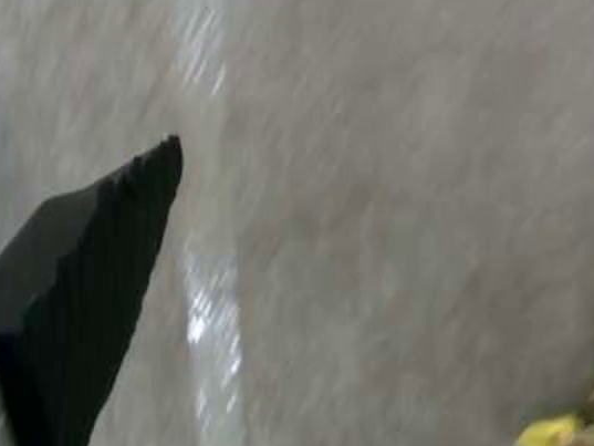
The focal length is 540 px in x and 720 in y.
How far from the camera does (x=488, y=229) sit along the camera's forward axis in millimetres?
247

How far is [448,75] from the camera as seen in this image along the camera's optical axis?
24.0 cm

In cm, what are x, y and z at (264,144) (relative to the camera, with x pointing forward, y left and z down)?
(31.0, 1.7, -3.4)

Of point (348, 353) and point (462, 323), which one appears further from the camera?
point (348, 353)

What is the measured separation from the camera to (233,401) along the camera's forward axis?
375 millimetres

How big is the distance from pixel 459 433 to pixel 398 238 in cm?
8.4

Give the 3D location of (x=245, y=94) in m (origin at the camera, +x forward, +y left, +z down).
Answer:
(0.311, 0.028, -0.056)

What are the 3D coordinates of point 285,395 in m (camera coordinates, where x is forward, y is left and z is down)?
(0.346, 0.005, 0.080)

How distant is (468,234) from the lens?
0.25 meters

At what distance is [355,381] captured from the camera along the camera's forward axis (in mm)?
313

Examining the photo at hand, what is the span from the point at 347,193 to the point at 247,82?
0.08m

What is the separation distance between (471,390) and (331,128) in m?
0.12

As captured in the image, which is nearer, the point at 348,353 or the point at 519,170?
the point at 519,170

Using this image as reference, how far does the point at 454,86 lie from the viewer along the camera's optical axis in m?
0.24

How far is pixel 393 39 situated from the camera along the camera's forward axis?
25.1cm

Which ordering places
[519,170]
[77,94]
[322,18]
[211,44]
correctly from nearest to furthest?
[519,170] < [322,18] < [211,44] < [77,94]

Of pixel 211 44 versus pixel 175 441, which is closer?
pixel 211 44

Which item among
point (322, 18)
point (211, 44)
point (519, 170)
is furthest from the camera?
point (211, 44)

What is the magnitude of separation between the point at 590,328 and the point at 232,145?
0.21m

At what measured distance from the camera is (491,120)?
0.767 ft

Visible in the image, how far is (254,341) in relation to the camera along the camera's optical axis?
0.35 metres

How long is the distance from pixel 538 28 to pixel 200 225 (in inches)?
8.88

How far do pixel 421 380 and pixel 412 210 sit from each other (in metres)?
0.07
